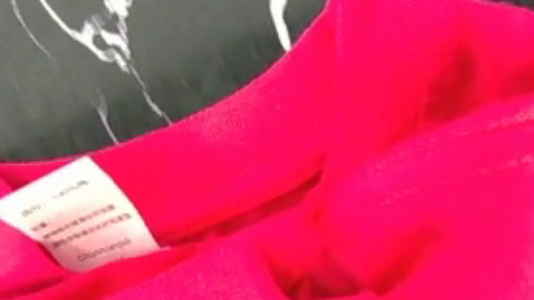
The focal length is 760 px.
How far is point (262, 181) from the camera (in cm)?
17.0
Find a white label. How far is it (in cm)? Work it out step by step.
Position in the image: (75, 212)
Endpoints: (47, 175), (93, 267)
Size in the image = sqrt((93 - 47)**2 + (267 - 175)**2) = 103 px
Real size ~ 2.5 cm
Distance from the camera = focal length * real size / size in the image = 760 * 2.5 / 103 = 18.4 cm
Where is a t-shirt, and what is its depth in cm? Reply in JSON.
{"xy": [387, 183], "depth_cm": 14.7}
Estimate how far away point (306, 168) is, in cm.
16.8
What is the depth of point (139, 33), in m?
0.187
